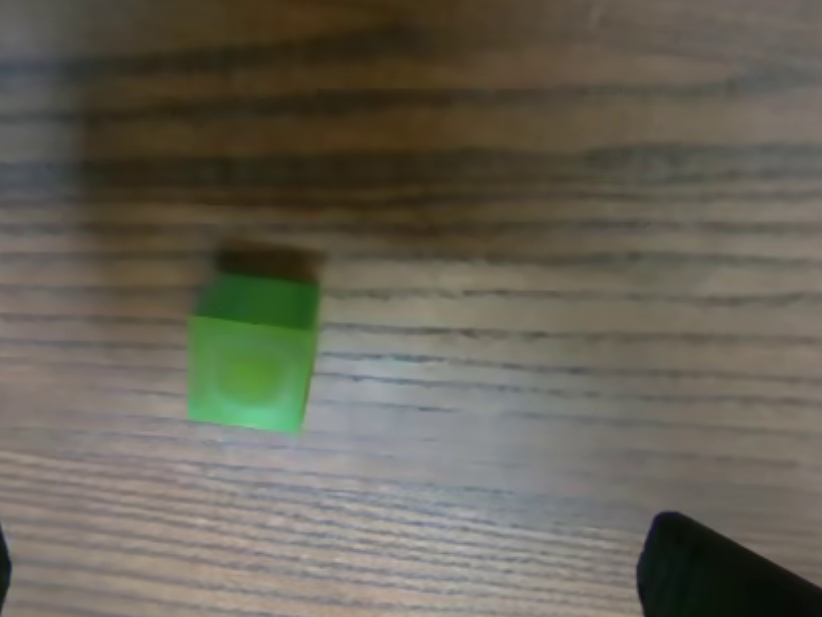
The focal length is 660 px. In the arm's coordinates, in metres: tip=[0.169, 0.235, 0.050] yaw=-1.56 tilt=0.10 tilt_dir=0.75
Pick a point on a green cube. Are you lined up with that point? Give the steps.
Green cube: at (252, 323)
Spot straight below the gripper: (345, 349)
Offset right in the image ≈ -0.018 m
Offset up in the image ≈ 0.018 m
Image right, in the arm's axes = (cos(yaw), sin(yaw)) = (cos(-1.56), sin(-1.56)) = (0.011, -1.000)
Image up, in the arm's axes = (-sin(yaw), cos(yaw)) = (1.000, 0.011)
Move = offset right × image right + offset up × image up = -0.018 × (0.011, -1.000) + 0.018 × (1.000, 0.011) = (0.018, 0.018) m
New position = tip + move = (0.169, 0.235) + (0.018, 0.018) = (0.187, 0.253) m
Length of the move = √(0.018² + 0.018²) = 0.025 m
Lined up (within 0.02 m)? 0.025 ≥ 0.02, so no
